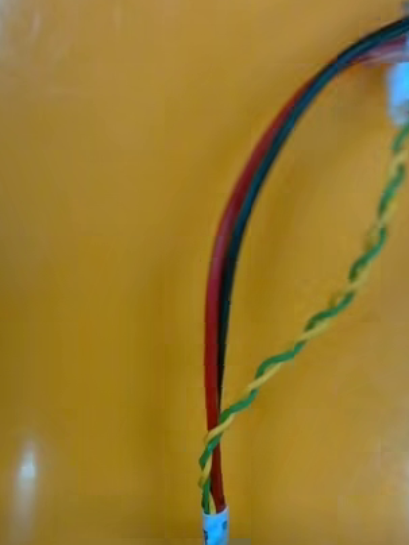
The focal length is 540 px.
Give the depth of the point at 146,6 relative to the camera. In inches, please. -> Approximately 3.3 inches.
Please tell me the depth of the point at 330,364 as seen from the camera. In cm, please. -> Approximately 9.8 centimeters.
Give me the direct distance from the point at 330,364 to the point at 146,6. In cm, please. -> Roughly 6.7 centimeters.
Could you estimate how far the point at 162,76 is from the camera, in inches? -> Looks like 3.4 inches.
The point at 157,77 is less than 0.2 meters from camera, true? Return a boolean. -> True
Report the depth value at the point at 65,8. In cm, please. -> I'd estimate 8.4 centimeters.
